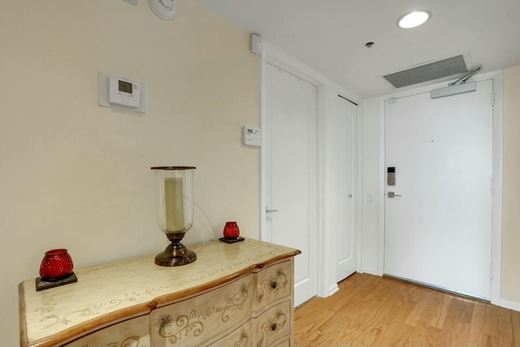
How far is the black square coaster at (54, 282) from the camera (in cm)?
82.7
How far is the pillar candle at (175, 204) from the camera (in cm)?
109.1
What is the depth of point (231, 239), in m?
1.441
